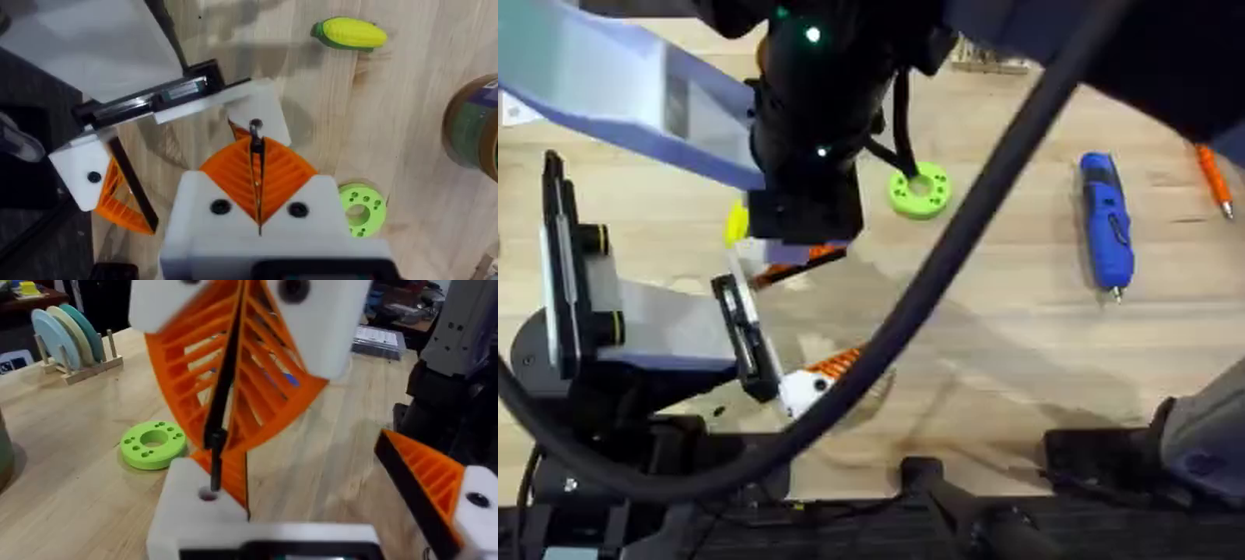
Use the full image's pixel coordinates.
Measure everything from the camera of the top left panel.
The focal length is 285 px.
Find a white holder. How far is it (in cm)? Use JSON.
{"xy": [268, 96], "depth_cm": 20.6}
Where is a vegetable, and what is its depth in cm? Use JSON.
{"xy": [350, 33], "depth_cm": 33.7}
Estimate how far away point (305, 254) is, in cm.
9.9
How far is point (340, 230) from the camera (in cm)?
11.0
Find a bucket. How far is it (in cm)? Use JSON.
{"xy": [476, 120], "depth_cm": 34.1}
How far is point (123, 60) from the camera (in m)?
0.147
